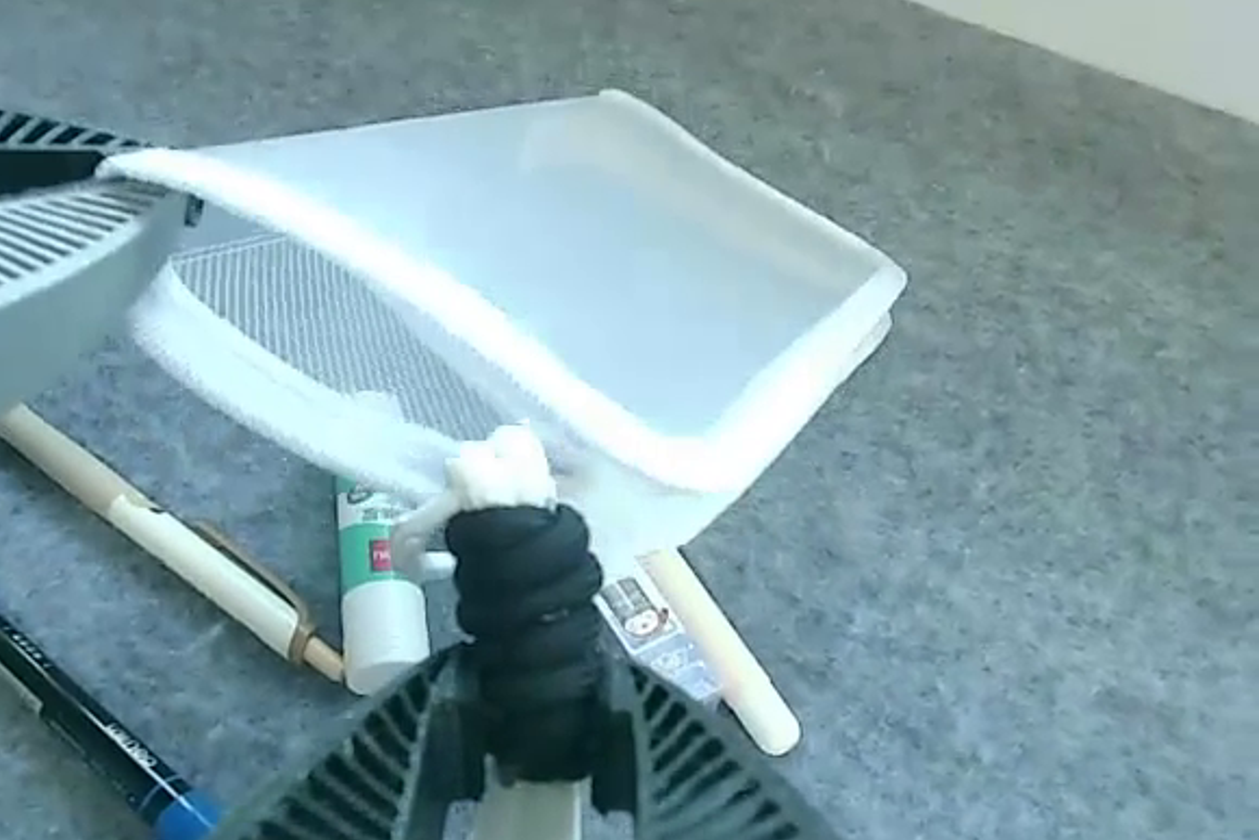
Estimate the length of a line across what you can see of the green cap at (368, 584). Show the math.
True size ≈ 1.8 cm
Edges: (338, 587), (412, 581)
Size in the image = √((412 − 338)² + (587 − 581)²) = 74 px
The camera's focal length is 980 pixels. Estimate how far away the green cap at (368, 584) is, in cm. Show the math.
Distance from the camera = focal length × true size / size in the image = 980 × 1.8 / 74 = 23.8 cm
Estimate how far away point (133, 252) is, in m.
0.155
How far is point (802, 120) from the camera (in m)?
0.386
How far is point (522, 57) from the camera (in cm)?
39.9
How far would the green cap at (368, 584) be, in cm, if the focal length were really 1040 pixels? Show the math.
Distance from the camera = focal length × true size / size in the image = 1040 × 1.8 / 74 = 25.3 cm
